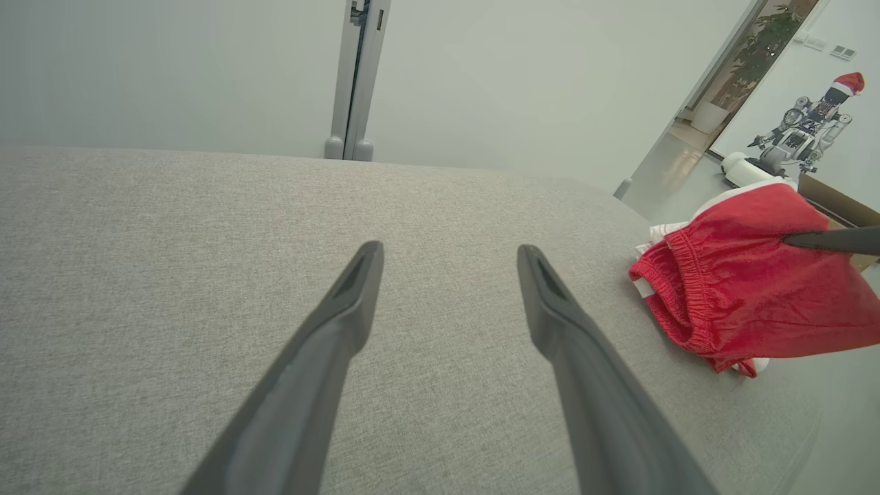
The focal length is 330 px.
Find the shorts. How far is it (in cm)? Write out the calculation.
Position in the image: (743, 289)
Edges: (703, 205), (797, 357)
Apparent span = sqrt((797 - 703)^2 + (357 - 205)^2) = 179 px
True span ≈ 15.4 cm
Distance = focal length * true span / apparent span = 330 * 15.4 / 179 = 28.4 cm
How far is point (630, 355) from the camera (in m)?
0.299
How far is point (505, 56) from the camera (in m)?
0.772
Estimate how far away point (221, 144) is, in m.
0.654
